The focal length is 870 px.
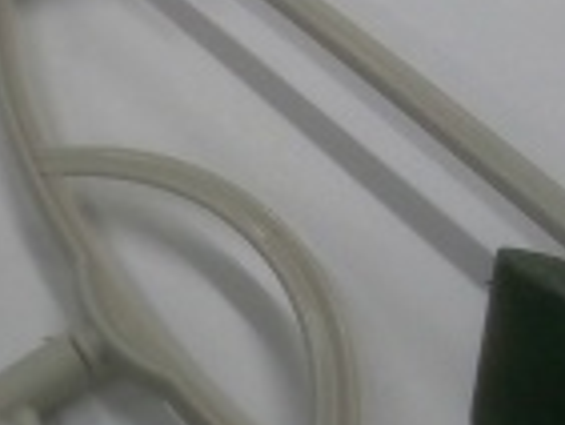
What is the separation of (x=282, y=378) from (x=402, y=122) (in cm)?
9.5

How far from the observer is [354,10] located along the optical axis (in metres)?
0.303

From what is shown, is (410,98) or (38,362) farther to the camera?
(410,98)

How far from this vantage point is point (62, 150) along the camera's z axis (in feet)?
0.808

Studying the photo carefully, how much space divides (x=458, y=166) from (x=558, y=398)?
0.171 m

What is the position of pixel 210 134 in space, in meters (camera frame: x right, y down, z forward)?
(-0.022, -0.023, 0.259)

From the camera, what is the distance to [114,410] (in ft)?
0.647

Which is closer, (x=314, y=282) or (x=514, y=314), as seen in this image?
(x=514, y=314)

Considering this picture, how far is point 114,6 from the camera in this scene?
296mm

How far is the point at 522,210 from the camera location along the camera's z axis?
249 millimetres

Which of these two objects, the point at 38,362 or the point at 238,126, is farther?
the point at 238,126

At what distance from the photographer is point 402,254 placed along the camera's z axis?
23.6cm

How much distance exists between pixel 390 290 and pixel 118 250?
7.0 cm

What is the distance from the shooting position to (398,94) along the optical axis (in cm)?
27.4

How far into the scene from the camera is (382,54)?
28.5 cm

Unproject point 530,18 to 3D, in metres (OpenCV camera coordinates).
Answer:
(0.078, -0.063, 0.305)

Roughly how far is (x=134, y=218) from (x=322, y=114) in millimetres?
68

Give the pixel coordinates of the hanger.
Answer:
[34, 378]
